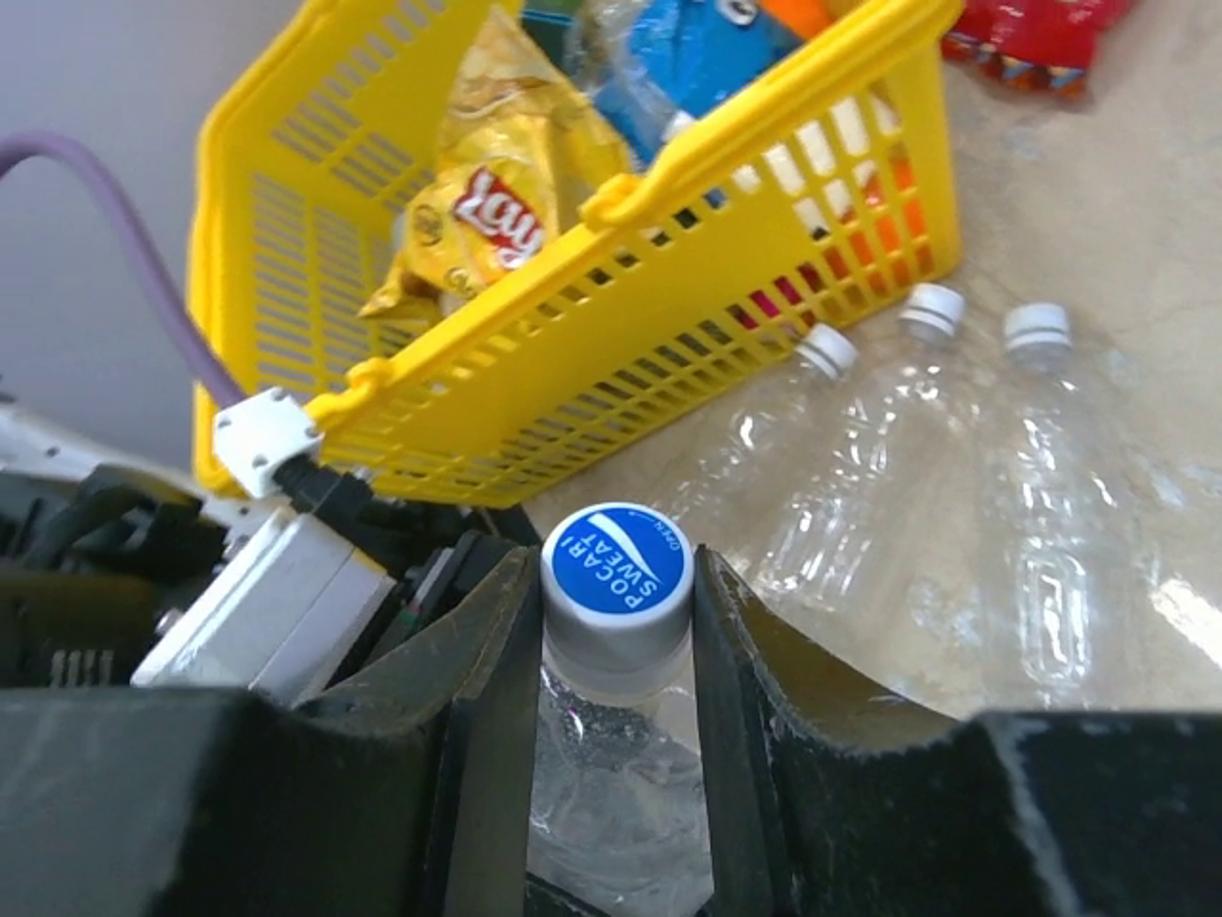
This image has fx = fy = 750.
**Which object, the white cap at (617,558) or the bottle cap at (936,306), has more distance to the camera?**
The bottle cap.

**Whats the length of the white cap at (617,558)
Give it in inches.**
~1.5 in.

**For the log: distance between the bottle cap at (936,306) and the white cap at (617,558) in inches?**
~13.7 in.

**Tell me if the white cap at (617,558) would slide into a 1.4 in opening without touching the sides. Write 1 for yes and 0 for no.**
1

